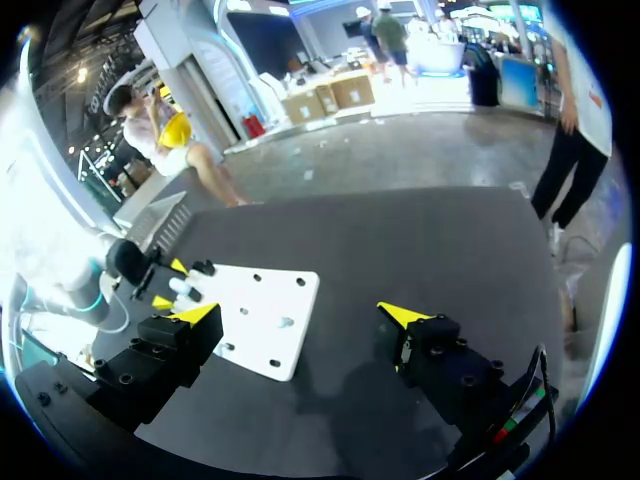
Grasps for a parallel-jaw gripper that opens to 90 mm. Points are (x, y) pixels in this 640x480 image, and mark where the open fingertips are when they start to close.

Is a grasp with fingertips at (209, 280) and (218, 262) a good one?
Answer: Yes

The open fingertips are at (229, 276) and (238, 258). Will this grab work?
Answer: No

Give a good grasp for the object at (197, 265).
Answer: [[207, 256], [208, 285]]

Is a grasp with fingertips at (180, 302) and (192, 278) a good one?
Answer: Yes

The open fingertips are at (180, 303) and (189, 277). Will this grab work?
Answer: Yes

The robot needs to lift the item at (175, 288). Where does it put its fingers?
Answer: [[181, 301], [190, 280]]

